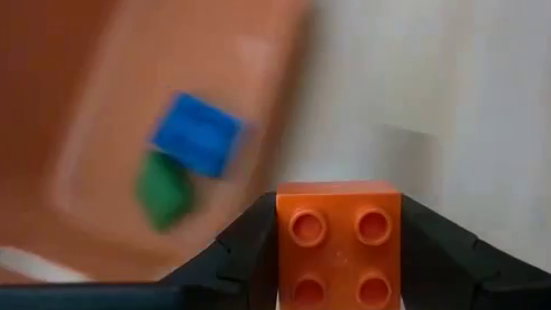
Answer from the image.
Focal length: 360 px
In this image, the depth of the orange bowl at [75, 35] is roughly 22 cm.
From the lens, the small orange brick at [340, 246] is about 8 cm away.
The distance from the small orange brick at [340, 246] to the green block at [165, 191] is 12 cm.
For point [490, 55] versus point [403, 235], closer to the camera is point [403, 235].
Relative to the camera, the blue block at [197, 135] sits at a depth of 18 cm.
